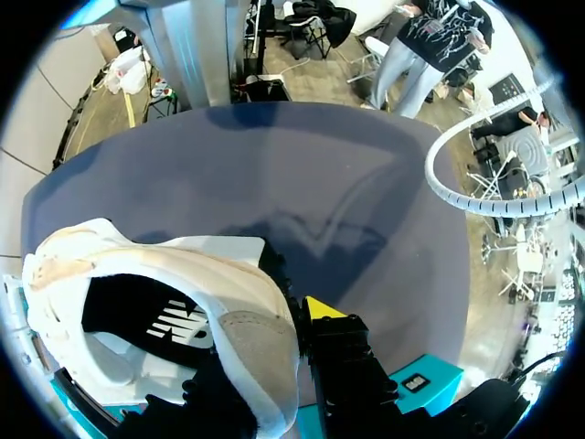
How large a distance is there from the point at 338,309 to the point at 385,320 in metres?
0.117

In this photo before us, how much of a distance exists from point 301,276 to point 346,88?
172.4 centimetres

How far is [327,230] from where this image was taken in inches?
12.80

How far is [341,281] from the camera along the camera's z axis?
317mm

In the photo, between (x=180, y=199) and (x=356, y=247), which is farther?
(x=356, y=247)

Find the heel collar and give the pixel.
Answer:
(247, 303)

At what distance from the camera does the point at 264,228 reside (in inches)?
12.07

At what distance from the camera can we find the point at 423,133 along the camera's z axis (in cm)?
42.1

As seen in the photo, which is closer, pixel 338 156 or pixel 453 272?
pixel 338 156

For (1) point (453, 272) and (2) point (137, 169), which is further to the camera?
(1) point (453, 272)

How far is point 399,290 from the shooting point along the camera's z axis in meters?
0.337

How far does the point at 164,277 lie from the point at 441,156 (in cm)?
66.2

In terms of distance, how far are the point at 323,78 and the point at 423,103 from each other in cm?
137.9

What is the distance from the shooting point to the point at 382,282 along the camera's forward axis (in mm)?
331

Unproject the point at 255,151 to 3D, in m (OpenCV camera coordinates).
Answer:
(-0.063, -0.128, 0.321)

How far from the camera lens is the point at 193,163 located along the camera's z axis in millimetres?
299

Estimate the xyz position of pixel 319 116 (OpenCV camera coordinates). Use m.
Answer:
(0.059, -0.223, 0.356)

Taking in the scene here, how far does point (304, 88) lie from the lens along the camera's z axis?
126.6 cm

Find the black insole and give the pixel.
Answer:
(137, 315)
